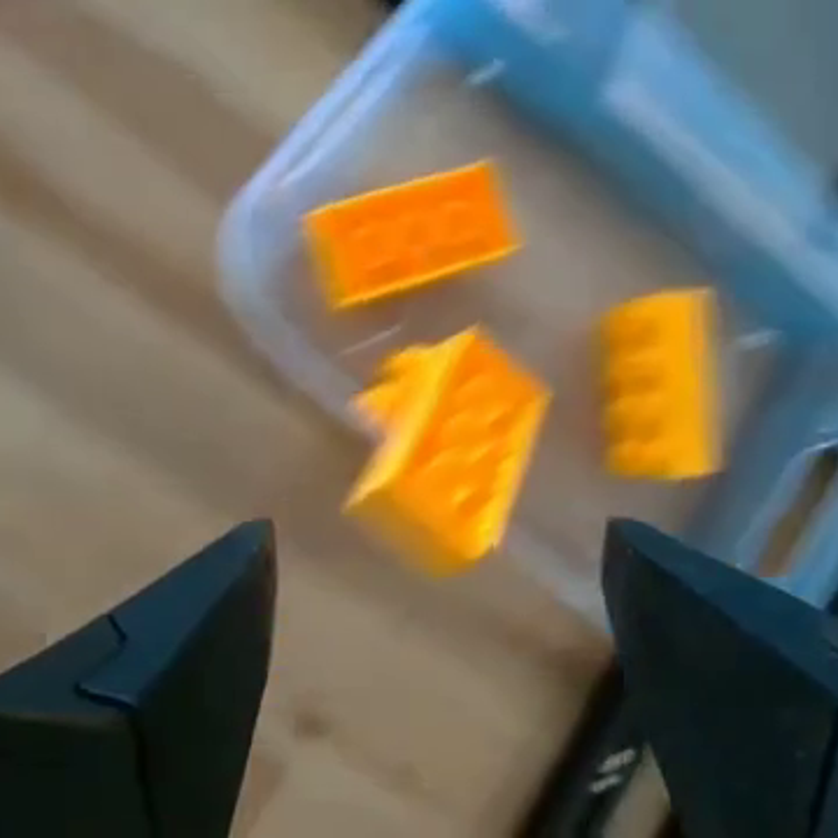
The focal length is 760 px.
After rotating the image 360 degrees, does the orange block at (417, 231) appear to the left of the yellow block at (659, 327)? Yes.
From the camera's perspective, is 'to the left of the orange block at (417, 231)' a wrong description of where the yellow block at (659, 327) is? Yes.
